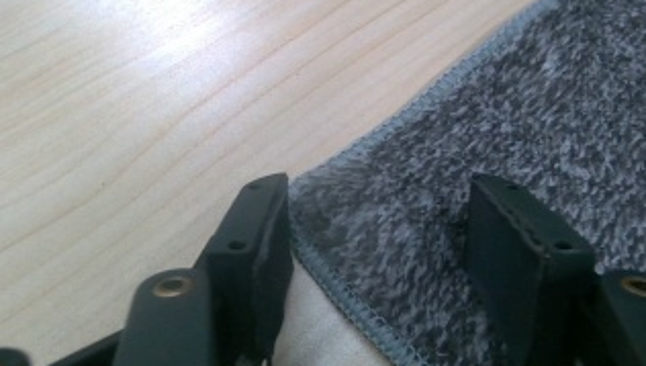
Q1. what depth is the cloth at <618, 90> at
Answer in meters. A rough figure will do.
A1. It's about 0.12m away.

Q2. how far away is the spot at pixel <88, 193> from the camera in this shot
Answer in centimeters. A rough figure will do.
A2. 12cm, roughly.

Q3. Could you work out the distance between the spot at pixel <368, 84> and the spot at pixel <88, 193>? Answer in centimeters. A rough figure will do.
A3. Roughly 9cm.

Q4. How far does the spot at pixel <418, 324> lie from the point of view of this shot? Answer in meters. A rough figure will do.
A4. It's about 0.08m away.

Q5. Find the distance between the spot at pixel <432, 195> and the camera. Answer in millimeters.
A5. Approximately 97mm.

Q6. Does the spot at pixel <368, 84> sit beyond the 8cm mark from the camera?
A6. Yes

